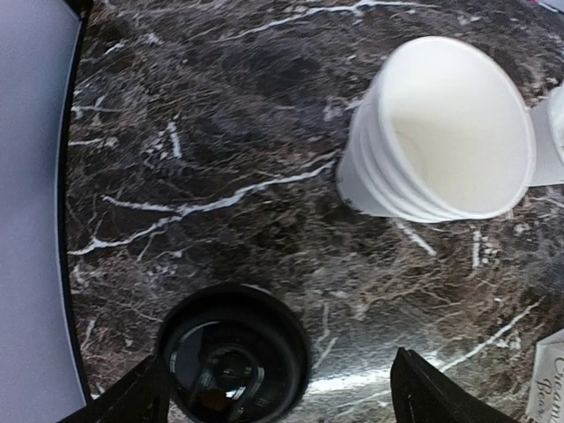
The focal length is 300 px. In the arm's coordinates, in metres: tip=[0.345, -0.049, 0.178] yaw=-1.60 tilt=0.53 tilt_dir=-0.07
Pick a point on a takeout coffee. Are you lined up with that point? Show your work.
Takeout coffee: pixel (233, 357)
Where the gripper would land: (279, 334)
Offset right in the picture: about -0.022 m
Offset up in the picture: about -0.012 m
Picture right, in the arm's axes = (cos(yaw), sin(yaw)) = (cos(-1.60), sin(-1.60)) = (-0.029, -1.000)
Picture up, in the arm's axes = (-sin(yaw), cos(yaw)) = (1.000, -0.029)
Move = offset right * picture right + offset up * picture up = -0.022 * (-0.029, -1.000) + (-0.012) * (1.000, -0.029) = (-0.011, 0.022) m
Target = tip + move = (0.345, -0.049) + (-0.011, 0.022) = (0.334, -0.027) m
Length of the move = sqrt((-0.011)^2 + 0.022^2) = 0.025 m
Lined up (within 0.02 m)? 0.025 >= 0.02, so no
